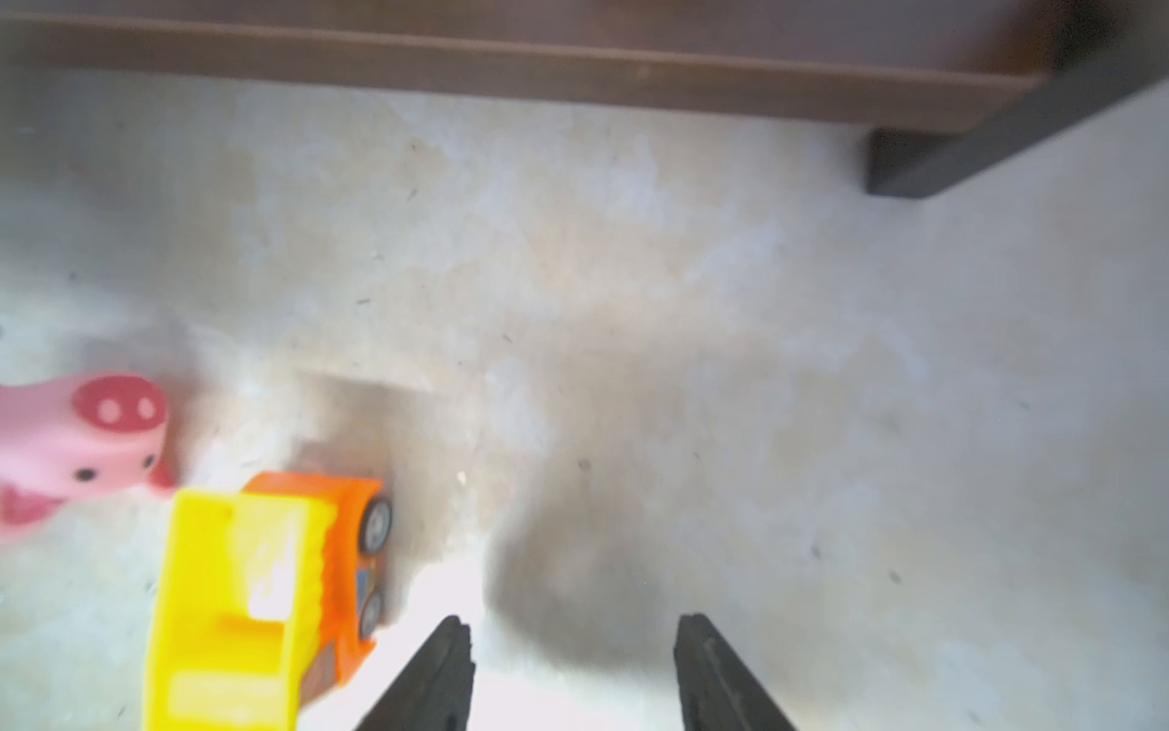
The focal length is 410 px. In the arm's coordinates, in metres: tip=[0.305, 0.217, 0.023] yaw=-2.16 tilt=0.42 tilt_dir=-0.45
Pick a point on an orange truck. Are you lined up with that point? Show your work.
Orange truck: pixel (270, 607)
Going straight down, the gripper lands at: (599, 594)
Offset right in the picture ≈ -0.066 m
Offset up in the picture ≈ 0.009 m (measured parallel to the ground, though from here the point appears below the landing spot)
Picture right, in the arm's axes = (cos(yaw), sin(yaw)) = (cos(-2.16), sin(-2.16)) = (-0.556, -0.831)
Picture up, in the arm's axes = (-sin(yaw), cos(yaw)) = (0.831, -0.556)
Move = offset right × picture right + offset up × picture up = -0.066 × (-0.556, -0.831) + 0.009 × (0.831, -0.556) = (0.044, 0.050) m
Target = tip + move = (0.305, 0.217) + (0.044, 0.050) = (0.349, 0.267) m
Distance to move = √(0.044² + 0.050²) = 0.067 m
Lined up (within 0.02 m)? 0.067 ≥ 0.02, so no
